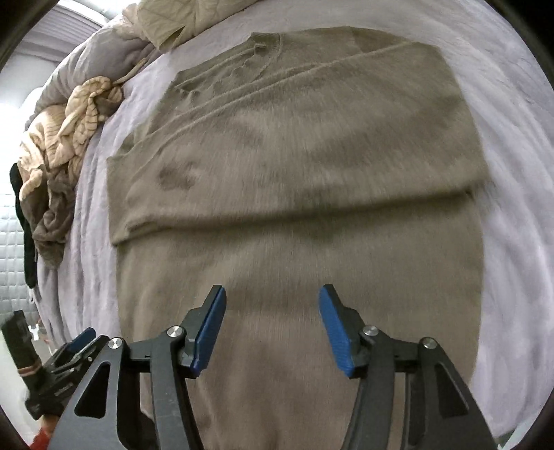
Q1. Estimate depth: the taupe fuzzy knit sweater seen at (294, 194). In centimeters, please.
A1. About 13.8 cm.

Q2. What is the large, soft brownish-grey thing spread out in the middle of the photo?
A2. It is a knitted garment that looks like a sweater, partly folded over.

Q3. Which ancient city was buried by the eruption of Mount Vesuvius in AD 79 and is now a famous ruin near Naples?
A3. The city was Pompeii.

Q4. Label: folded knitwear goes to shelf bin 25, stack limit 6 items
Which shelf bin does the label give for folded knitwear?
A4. Shelf bin 25

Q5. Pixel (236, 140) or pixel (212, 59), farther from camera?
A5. Looks like pixel (212, 59).

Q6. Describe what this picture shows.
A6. A gripper with blue-tipped fingers hovers over a partly folded brownish-grey knit garment on a pale lilac sheet, with other crumpled fabric off to the upper left.

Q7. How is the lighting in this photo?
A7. The lighting is soft and fairly even, bright enough to see the fabric clearly.

